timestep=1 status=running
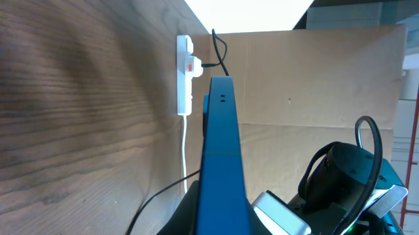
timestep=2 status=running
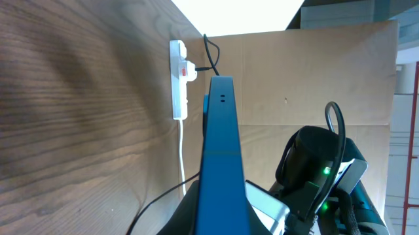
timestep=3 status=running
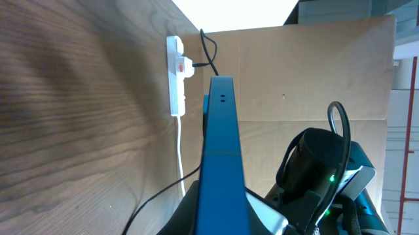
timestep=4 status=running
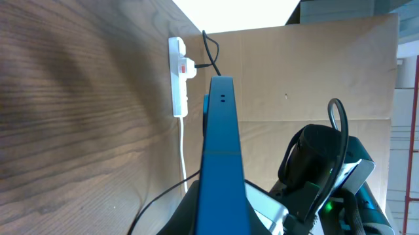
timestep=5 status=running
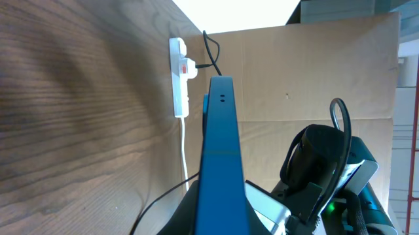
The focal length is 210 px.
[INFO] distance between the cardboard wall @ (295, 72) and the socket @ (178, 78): 58.2 centimeters.
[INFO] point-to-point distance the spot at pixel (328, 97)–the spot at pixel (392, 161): 301.4 centimeters.
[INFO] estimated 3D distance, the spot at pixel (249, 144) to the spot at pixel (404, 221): 361.5 centimeters.
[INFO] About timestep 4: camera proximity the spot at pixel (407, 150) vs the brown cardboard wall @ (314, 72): The brown cardboard wall @ (314, 72).
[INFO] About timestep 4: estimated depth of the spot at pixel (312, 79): 90.4 centimeters.
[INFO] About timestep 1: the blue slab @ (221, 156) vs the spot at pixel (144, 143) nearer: The blue slab @ (221, 156).
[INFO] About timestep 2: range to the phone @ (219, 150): 8.5 centimeters.
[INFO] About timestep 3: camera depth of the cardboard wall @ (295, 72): 91.3 centimeters.
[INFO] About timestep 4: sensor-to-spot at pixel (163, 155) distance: 49.4 centimeters.
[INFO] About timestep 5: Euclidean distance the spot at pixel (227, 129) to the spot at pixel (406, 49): 340.6 centimeters.
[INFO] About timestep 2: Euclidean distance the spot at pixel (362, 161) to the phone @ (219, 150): 20.9 centimeters.
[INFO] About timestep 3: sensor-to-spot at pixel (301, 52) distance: 89.1 centimeters.
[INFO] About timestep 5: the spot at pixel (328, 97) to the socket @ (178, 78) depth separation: 34.9 centimeters.
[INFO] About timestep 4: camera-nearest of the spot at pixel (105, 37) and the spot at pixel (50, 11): The spot at pixel (50, 11).
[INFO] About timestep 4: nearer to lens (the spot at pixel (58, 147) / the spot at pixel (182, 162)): The spot at pixel (58, 147).
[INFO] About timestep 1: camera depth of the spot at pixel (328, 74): 88.3 centimeters.
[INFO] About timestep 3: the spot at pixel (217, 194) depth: 6.8 centimeters.
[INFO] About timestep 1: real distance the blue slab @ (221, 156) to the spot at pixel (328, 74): 95.8 centimeters.
